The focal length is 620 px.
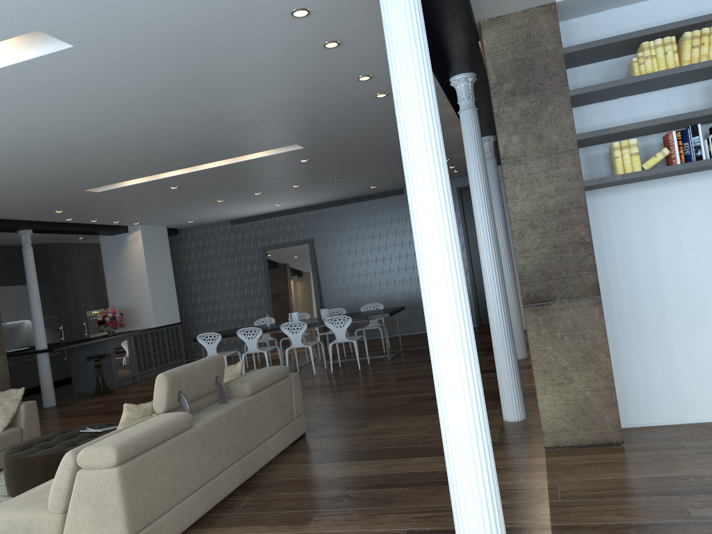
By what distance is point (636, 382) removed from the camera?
4440mm

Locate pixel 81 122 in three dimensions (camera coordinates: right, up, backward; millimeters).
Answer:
(-2318, 1216, -5198)

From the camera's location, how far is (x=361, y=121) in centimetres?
658

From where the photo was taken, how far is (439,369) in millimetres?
2276

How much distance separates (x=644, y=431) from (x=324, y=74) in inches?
140

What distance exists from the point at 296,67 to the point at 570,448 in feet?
11.0

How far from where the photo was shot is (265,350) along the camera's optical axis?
955 centimetres

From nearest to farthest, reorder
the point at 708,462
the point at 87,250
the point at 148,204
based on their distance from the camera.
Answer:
1. the point at 708,462
2. the point at 148,204
3. the point at 87,250

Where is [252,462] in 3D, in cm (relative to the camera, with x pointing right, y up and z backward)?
(-76, -143, -452)

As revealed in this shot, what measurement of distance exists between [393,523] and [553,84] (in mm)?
2969

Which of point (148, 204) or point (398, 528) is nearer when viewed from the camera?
point (398, 528)

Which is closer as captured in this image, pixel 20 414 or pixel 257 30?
pixel 257 30

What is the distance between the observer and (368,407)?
6400 millimetres

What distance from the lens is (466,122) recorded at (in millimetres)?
5118

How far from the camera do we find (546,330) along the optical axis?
166 inches

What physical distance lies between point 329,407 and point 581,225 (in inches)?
143

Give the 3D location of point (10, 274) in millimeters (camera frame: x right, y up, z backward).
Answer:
(-6938, -161, -12392)

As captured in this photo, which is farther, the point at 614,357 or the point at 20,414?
the point at 20,414

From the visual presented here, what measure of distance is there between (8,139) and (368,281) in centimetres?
836

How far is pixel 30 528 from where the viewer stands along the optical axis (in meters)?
3.32

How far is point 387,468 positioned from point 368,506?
66 centimetres

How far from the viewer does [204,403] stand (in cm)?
452

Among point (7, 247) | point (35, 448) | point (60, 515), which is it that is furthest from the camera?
point (7, 247)
